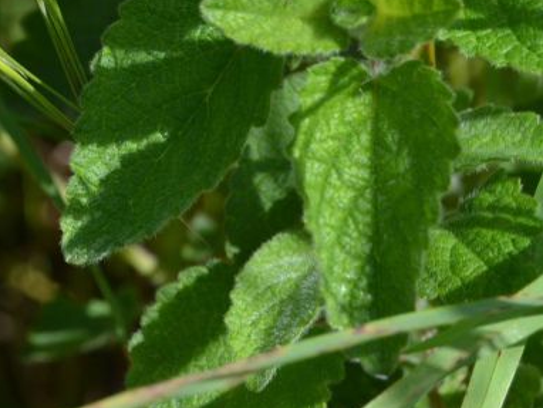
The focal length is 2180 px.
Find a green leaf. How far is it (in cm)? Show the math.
Position in the image: (373, 182)
Endpoints: (375, 363), (381, 74)
Apparent size = sqrt((381 - 375)**2 + (363 - 74)**2) = 289 px
Physical size ~ 4.2 cm
Depth = focal length * physical size / apparent size = 2180 * 4.2 / 289 = 31.7 cm
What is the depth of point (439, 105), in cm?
32.0
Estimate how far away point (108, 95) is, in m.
0.33
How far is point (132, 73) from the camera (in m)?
0.34
